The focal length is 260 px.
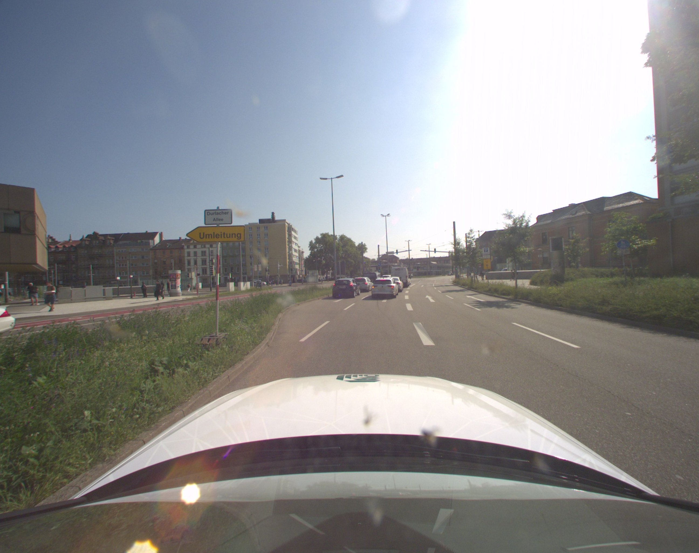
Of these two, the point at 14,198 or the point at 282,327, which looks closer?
the point at 282,327

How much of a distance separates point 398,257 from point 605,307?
40169 mm

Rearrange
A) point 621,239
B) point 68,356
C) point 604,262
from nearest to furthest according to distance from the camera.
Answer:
point 68,356 < point 621,239 < point 604,262

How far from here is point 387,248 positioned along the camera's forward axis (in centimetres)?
4908

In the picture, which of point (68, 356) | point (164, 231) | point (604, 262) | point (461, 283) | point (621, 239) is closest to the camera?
point (68, 356)

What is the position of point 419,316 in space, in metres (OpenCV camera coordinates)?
(2.45, 1.55, 9.88)

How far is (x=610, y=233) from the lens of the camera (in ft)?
65.4

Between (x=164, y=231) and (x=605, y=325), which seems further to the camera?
(x=605, y=325)

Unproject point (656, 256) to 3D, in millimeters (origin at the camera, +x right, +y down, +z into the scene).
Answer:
(24919, -1470, 21548)

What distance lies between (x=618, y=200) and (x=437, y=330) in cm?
5848

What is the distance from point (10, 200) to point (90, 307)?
7.75 m

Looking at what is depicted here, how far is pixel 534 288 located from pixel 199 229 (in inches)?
613

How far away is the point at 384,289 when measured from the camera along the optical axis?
18003 mm

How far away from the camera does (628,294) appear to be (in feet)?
28.8

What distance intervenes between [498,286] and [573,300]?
354 inches

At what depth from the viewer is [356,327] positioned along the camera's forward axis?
26.1 feet

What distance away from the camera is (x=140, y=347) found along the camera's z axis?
4.51m

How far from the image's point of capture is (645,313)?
700 cm

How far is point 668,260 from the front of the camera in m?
20.9

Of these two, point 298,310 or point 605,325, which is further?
point 298,310

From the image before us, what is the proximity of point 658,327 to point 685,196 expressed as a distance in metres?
3.23

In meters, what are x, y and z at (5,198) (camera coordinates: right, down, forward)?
(-20.78, -4.51, 15.59)

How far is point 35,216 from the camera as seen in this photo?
648 inches
